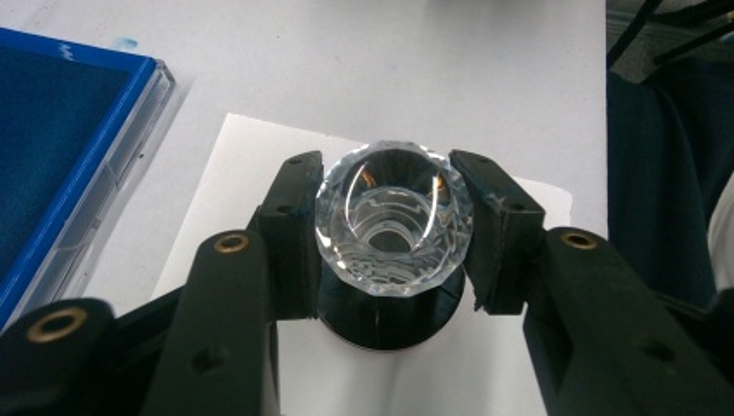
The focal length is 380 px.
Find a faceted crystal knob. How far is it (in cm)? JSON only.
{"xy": [393, 203], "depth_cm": 9.7}
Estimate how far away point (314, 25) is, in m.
0.18
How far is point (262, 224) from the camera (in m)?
0.08
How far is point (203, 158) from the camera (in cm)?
15.7
